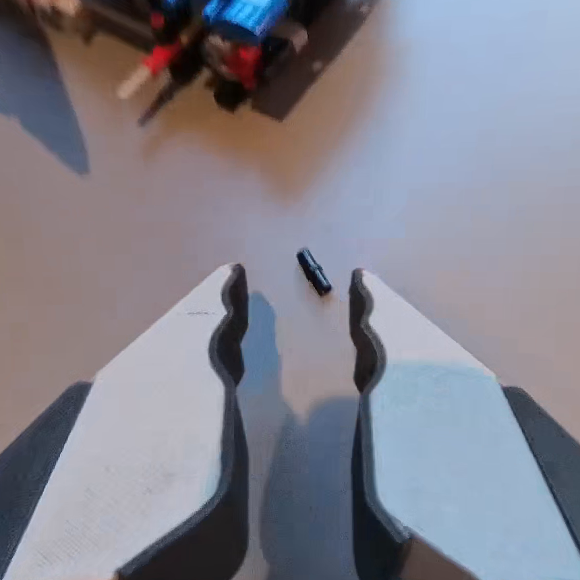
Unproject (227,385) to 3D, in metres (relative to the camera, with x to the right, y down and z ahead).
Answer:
(-0.011, 0.018, 0.096)

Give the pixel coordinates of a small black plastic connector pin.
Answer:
[313, 272]

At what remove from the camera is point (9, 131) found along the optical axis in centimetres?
22.8

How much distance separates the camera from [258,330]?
0.567 feet

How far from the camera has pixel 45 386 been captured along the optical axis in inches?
6.95

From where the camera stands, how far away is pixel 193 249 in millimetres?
190

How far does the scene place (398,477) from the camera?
0.075 m

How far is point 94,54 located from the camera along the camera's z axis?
23.8 centimetres

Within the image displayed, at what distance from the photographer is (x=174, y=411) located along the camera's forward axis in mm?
88

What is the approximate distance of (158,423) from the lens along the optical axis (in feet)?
0.279

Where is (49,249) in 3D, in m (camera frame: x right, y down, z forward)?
(-0.087, -0.012, 0.199)
